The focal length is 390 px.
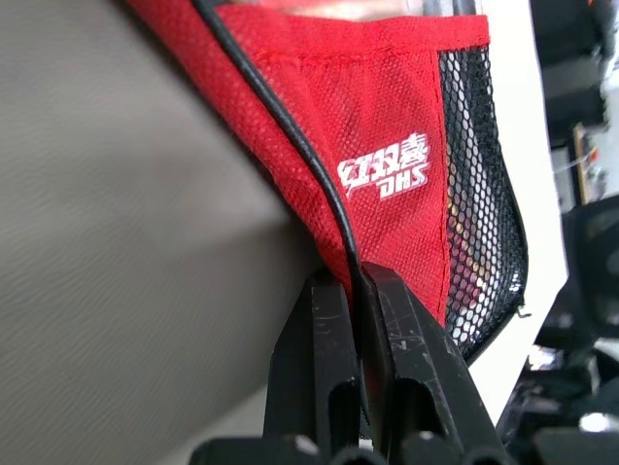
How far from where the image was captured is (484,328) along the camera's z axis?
174mm

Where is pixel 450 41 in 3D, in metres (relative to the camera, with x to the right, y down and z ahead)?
(0.052, -0.070, 0.138)

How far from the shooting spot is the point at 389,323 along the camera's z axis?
0.226 feet

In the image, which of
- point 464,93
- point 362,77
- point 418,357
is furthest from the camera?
point 464,93

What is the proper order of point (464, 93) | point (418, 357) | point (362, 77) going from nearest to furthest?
point (418, 357) < point (362, 77) < point (464, 93)

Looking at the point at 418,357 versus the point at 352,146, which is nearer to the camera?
the point at 418,357

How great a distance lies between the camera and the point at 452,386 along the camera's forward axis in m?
0.060

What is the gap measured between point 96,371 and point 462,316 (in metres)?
0.139

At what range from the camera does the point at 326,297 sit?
0.247 ft

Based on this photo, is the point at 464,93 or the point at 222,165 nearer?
the point at 222,165

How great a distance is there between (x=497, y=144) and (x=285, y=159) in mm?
142

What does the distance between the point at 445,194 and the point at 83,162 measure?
4.54 inches

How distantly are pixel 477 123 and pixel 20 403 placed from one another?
0.174m

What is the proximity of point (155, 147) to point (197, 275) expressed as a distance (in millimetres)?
27

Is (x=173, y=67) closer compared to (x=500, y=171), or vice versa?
(x=173, y=67)

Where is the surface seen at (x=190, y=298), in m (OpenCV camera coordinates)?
(-0.025, 0.014, 0.080)

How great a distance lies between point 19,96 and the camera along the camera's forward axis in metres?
0.060

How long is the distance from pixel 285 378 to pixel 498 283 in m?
0.156

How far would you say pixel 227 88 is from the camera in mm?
71

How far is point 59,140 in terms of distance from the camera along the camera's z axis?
6.4 centimetres

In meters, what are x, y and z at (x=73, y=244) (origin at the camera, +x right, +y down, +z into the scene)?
(-0.041, 0.002, 0.065)

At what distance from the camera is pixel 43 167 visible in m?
0.062

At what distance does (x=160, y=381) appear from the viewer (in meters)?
0.075
